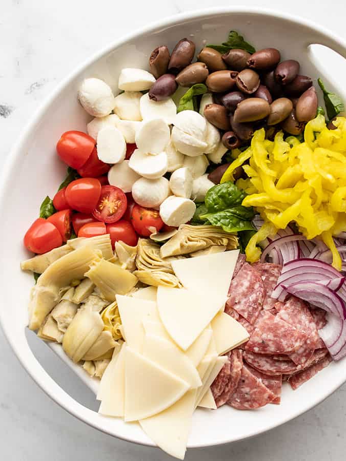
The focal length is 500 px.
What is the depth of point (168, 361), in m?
0.342
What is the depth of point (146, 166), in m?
0.355
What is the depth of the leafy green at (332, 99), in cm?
35.9
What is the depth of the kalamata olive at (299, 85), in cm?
35.8
